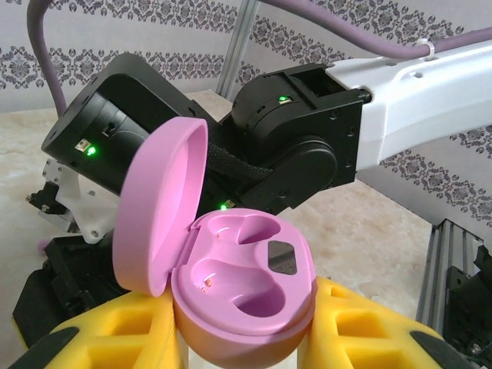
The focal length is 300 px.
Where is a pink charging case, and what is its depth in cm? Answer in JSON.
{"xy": [242, 295], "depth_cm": 8.0}
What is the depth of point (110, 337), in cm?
6.0
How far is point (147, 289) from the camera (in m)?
0.07
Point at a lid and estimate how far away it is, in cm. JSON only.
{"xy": [157, 203], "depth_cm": 6.5}
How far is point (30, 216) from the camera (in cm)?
36.5
